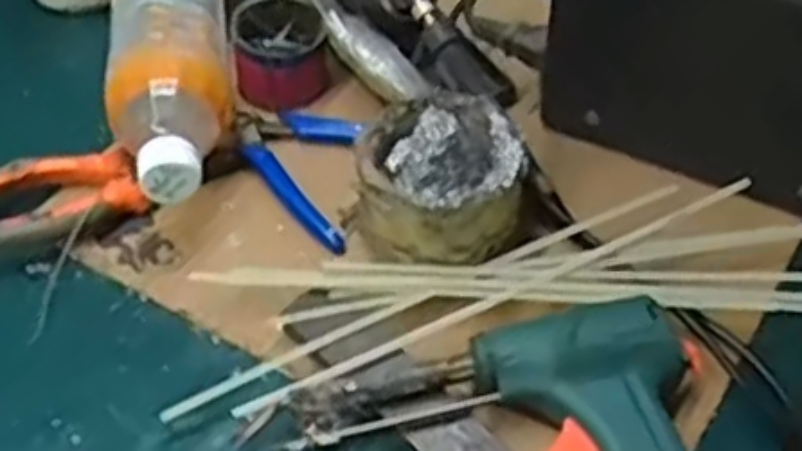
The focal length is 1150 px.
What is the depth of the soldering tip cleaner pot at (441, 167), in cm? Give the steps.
Endpoints: (441, 90), (441, 265)
Physical size ≈ 8.8 cm
Size in the image = 265 − 90 = 175 px
Distance from the camera = focal length × physical size ÷ size in the image = 1150 × 8.8 ÷ 175 = 57.8 cm
